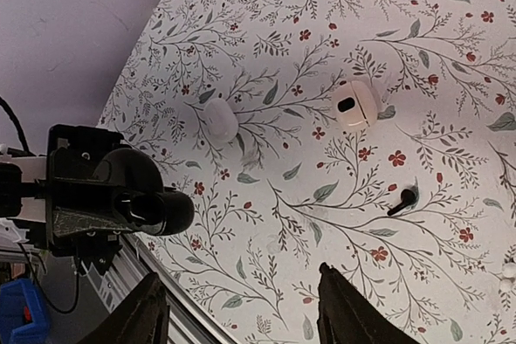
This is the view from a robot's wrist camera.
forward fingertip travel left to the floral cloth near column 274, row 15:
0.380 metres
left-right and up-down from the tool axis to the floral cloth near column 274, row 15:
0.054 metres right and 0.069 metres up
